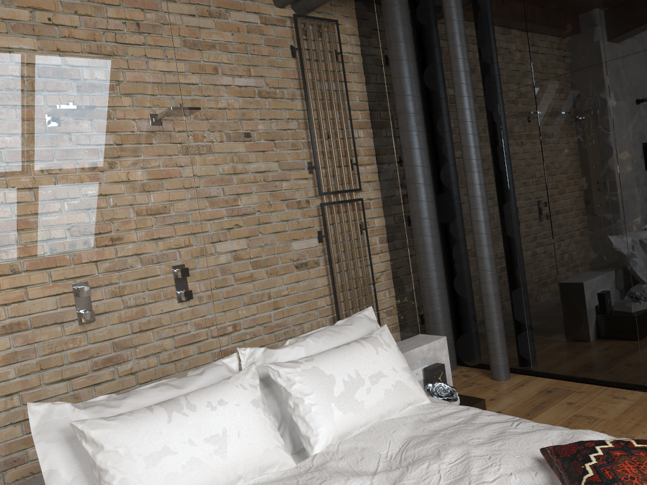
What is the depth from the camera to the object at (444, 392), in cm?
299.9
